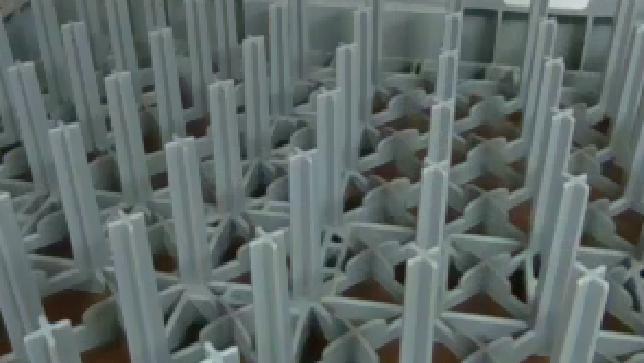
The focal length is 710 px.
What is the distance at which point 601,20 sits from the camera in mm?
486

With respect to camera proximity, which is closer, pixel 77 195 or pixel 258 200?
pixel 77 195

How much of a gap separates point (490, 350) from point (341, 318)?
0.213 ft

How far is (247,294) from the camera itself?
0.330m

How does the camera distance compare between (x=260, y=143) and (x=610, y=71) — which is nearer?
(x=260, y=143)

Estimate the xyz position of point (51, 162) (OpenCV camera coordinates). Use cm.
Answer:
(-14.8, -1.1, 39.3)

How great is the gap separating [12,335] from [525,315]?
21.8 centimetres

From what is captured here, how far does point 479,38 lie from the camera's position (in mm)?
511

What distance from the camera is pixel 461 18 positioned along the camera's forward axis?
504mm

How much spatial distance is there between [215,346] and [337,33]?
29.0 centimetres

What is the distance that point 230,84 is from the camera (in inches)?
13.70

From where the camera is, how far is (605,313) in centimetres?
32.4

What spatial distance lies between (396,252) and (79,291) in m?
0.153

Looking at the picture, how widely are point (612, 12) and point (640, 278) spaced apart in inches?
8.97

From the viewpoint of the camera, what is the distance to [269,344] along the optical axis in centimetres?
26.8

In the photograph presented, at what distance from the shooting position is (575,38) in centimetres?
49.9

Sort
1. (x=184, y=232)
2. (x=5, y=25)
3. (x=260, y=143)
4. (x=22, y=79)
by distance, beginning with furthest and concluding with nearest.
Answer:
(x=5, y=25) → (x=260, y=143) → (x=22, y=79) → (x=184, y=232)

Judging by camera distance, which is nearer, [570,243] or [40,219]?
[570,243]

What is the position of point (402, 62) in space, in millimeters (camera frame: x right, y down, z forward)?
(60, -88, 516)

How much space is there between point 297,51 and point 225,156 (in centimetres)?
17.6

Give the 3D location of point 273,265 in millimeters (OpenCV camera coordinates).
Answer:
(-16, 28, 245)

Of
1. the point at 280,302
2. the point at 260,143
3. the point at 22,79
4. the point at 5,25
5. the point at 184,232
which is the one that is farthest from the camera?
the point at 5,25

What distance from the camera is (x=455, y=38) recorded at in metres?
0.479
